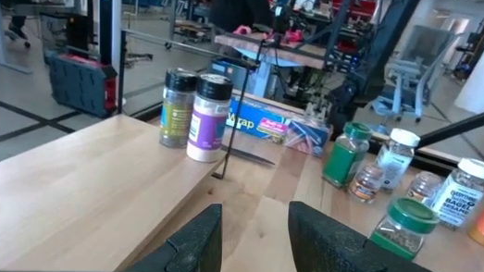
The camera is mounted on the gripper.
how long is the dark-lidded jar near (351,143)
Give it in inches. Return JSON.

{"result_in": 4.3}

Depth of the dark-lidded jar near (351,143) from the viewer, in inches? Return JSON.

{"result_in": 18.8}

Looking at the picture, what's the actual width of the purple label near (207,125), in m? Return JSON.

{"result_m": 0.044}

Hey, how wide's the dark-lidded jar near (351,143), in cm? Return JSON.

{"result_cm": 5.0}

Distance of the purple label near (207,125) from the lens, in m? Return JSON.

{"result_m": 0.389}

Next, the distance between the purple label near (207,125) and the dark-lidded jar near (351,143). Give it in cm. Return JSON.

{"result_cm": 24.1}

